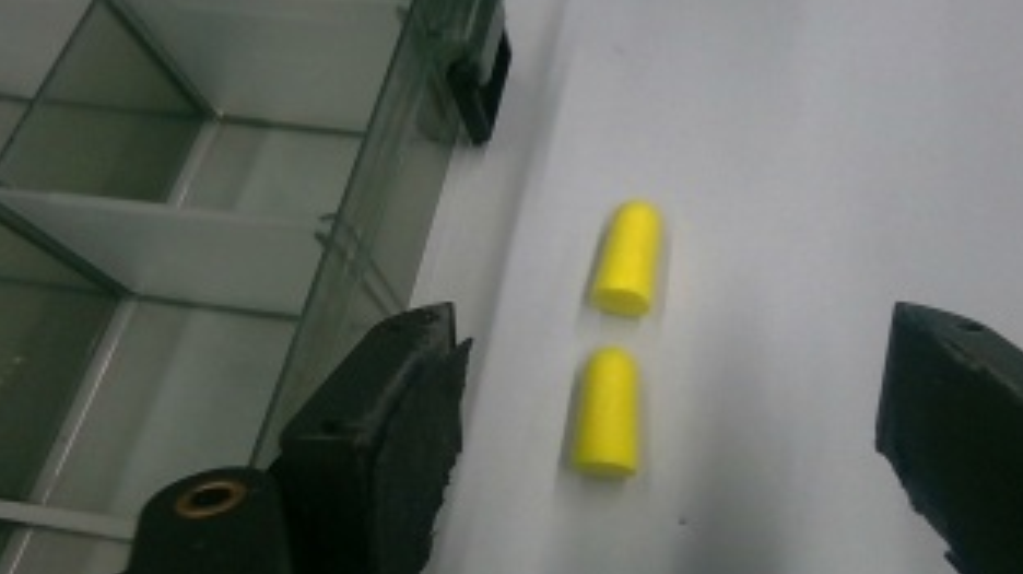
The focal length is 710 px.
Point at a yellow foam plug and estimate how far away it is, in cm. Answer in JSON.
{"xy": [627, 273], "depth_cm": 14.3}
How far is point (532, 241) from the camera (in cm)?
16.1
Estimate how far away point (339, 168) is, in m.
0.169
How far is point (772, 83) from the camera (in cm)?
17.7
